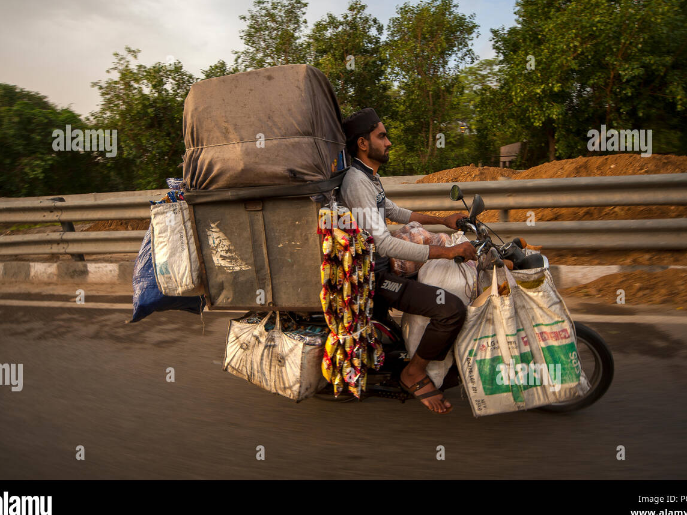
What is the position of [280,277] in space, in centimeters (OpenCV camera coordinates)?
(-34, 11, 290)

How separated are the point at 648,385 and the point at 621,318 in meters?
1.17

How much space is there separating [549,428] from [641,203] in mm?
3141

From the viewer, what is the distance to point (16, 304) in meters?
5.89

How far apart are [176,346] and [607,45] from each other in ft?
29.8

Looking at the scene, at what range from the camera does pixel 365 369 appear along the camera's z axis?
293cm

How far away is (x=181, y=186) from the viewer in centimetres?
321

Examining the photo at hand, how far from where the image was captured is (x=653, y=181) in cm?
498

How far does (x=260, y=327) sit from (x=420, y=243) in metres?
1.06

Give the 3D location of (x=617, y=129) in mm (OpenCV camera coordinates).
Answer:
(5344, -2505, 10163)

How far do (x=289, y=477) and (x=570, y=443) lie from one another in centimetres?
147

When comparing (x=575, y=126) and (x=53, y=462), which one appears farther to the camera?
(x=575, y=126)

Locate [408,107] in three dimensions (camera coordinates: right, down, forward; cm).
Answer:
(161, -374, 1300)

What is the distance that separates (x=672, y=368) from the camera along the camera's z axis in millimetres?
3419

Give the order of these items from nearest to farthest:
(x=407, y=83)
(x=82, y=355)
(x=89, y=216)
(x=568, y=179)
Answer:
(x=82, y=355)
(x=568, y=179)
(x=89, y=216)
(x=407, y=83)

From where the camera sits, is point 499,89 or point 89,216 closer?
point 89,216

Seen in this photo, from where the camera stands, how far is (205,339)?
14.8 feet

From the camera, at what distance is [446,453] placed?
2.77m

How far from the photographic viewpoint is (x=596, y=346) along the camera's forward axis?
9.72 ft

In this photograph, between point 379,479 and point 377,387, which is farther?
point 377,387

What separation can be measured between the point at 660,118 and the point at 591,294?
757 centimetres

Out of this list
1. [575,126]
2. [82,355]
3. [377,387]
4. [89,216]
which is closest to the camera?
[377,387]

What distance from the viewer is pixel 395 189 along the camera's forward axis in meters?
5.62
